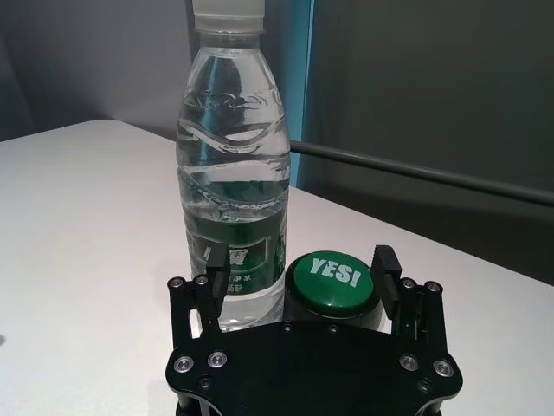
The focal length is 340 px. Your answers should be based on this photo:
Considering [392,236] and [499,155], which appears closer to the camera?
[392,236]

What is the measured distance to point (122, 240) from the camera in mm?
328

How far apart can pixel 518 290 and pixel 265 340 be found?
0.262 metres

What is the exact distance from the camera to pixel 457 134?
653 millimetres

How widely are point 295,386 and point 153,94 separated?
61.6 centimetres

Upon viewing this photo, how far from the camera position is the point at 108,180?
0.426 m

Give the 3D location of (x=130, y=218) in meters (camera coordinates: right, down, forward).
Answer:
(-0.156, 0.007, 0.357)

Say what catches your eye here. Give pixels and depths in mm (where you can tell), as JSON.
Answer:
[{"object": "bottle", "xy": [235, 182]}, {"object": "white table", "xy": [78, 224], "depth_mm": 347}, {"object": "green button", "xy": [335, 282], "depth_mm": 236}]

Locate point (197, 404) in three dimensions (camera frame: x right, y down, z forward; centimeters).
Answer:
(-2.4, 5.6, 9.8)

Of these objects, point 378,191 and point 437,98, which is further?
point 378,191

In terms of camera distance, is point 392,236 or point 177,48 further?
point 177,48

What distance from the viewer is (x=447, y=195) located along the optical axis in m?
0.691

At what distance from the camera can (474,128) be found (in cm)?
63.1

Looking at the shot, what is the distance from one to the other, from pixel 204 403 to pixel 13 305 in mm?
249

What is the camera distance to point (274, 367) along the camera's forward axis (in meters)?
0.100

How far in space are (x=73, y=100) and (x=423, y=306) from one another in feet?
2.697

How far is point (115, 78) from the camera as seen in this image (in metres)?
0.633

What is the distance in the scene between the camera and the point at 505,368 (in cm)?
22.0
